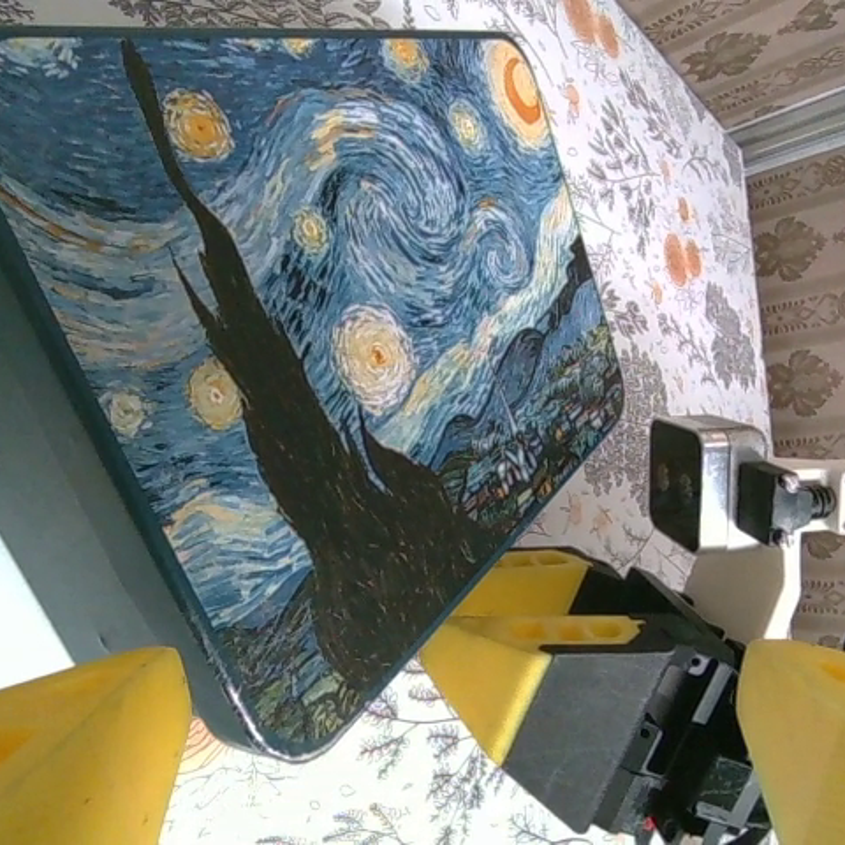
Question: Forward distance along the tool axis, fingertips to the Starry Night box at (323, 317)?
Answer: Roughly 6.4 cm

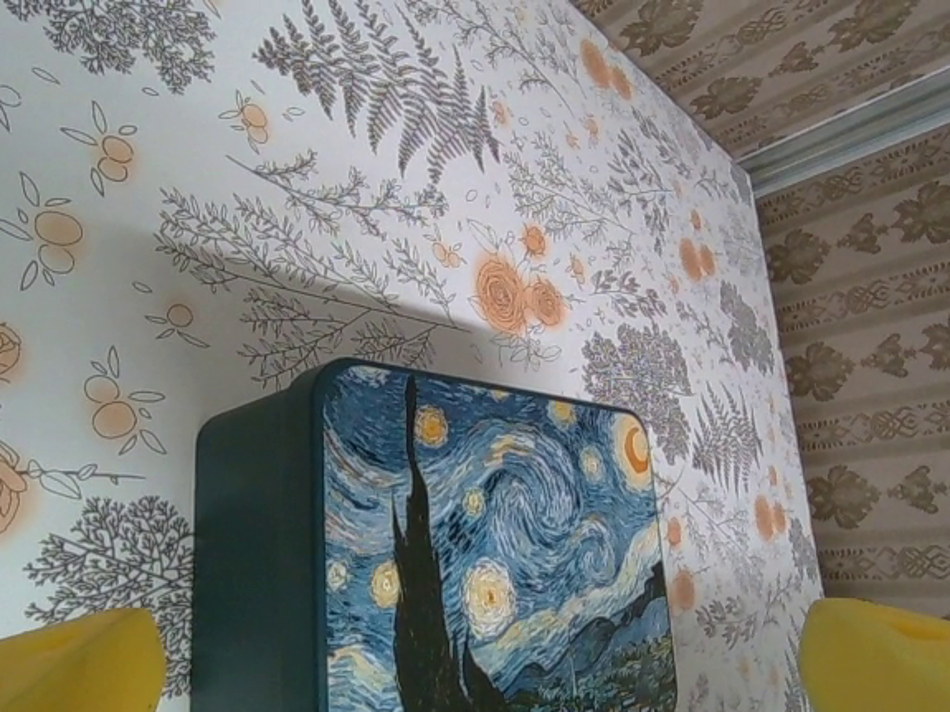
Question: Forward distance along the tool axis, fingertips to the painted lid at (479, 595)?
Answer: Roughly 7.8 cm

